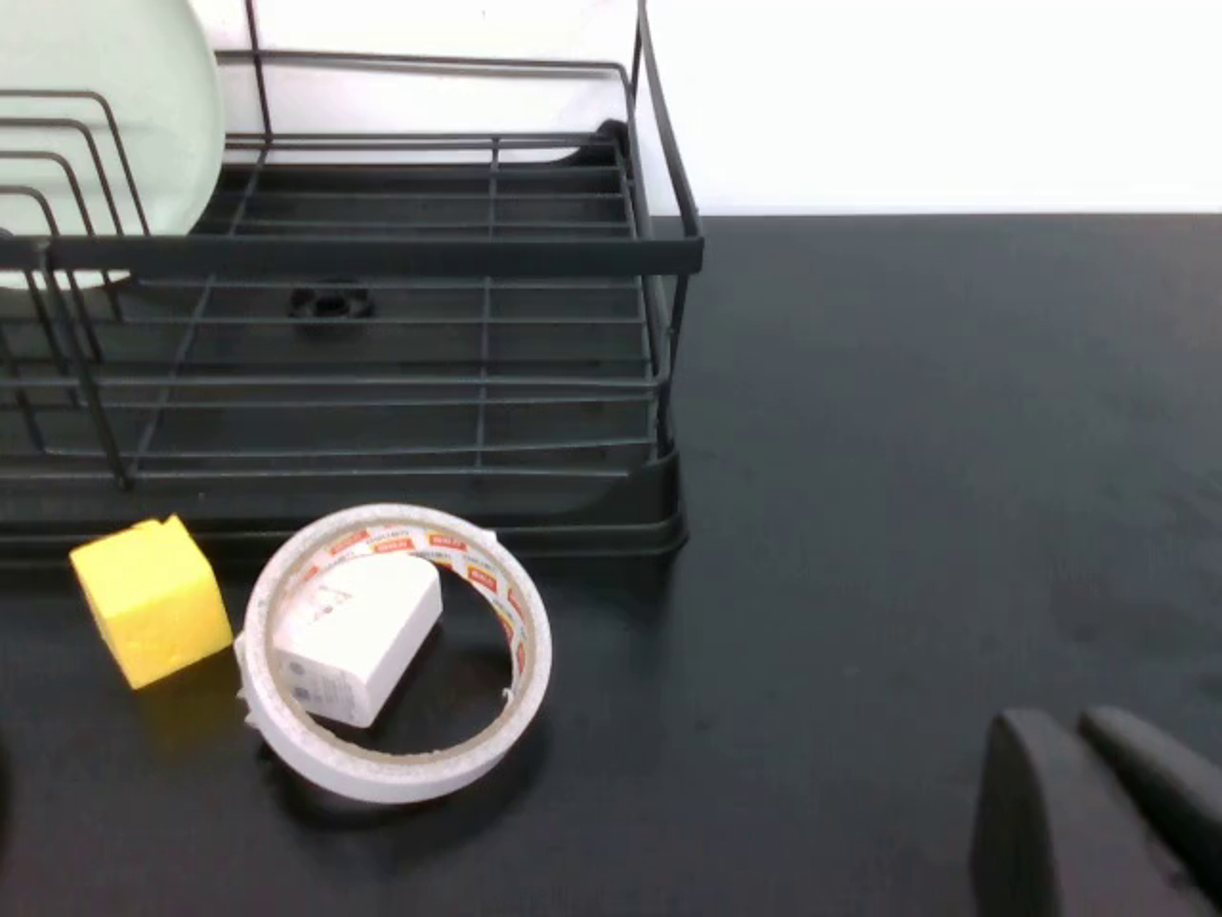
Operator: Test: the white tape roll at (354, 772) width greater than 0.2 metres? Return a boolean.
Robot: false
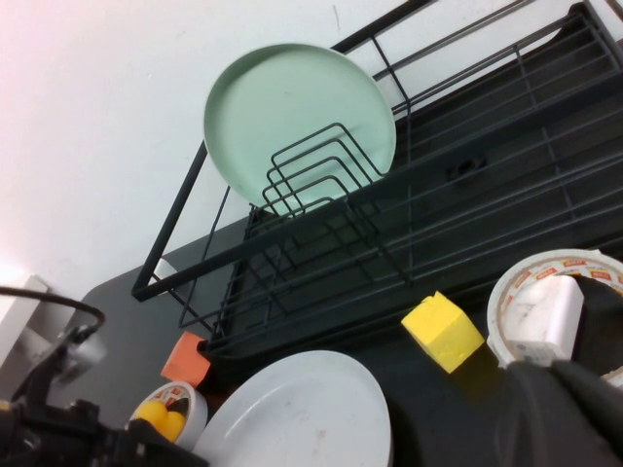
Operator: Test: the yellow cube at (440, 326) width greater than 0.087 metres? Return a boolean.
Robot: false
